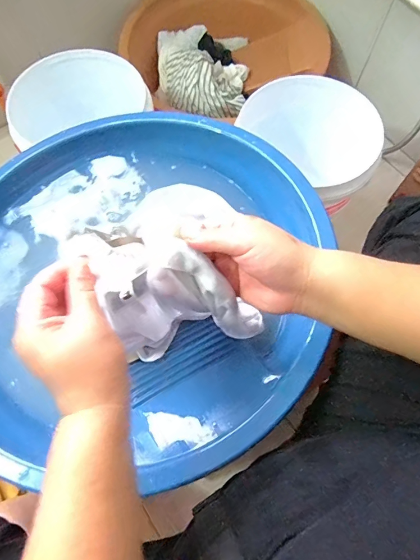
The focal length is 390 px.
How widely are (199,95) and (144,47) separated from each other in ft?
1.29

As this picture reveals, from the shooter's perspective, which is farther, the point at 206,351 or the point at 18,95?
the point at 18,95

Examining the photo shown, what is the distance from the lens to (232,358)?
427 millimetres

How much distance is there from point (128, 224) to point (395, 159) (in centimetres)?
76.5

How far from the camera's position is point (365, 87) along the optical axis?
98.6 centimetres

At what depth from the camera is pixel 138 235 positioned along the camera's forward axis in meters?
0.55

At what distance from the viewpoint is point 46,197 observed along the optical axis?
22.45 inches

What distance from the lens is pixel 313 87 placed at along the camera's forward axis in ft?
2.33

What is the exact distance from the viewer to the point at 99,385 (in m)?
0.26

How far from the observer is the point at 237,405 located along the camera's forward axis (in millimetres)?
400

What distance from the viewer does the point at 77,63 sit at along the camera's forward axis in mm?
726

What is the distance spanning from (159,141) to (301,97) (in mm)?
320

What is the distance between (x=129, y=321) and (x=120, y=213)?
0.21 meters

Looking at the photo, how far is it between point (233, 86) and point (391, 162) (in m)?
0.45

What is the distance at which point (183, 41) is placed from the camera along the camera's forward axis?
1.01 m

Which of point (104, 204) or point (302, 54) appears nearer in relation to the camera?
point (104, 204)

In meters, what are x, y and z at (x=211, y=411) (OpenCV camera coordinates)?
(0.002, 0.136, 0.401)

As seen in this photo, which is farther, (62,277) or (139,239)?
(139,239)

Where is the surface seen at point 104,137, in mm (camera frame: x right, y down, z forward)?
(-154, -209, 568)

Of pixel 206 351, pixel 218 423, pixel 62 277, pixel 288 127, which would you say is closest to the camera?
pixel 62 277

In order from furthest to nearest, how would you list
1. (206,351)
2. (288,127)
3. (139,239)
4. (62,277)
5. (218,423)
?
(288,127), (139,239), (206,351), (218,423), (62,277)

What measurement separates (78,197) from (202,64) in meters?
0.51

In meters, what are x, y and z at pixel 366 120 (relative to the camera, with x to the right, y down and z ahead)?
(0.278, -0.282, 0.685)
